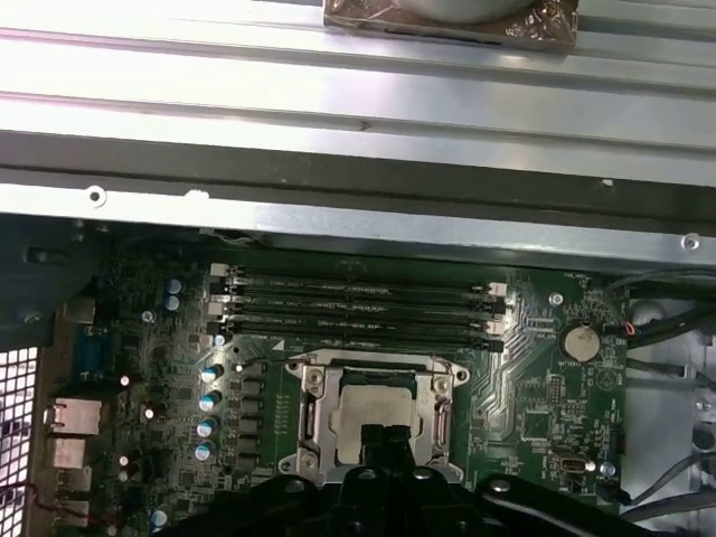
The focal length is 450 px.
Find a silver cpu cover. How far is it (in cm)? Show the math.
Location: (351, 388)
Endpoints: (300, 414), (450, 423)
Size in the image = √((450 − 300)² + (423 − 414)²) = 150 px
True size ≈ 8.2 cm
Depth = focal length × true size / size in the image = 450 × 8.2 / 150 = 24.6 cm
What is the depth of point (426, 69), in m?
0.281
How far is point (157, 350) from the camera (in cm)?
24.4
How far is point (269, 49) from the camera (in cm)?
27.7
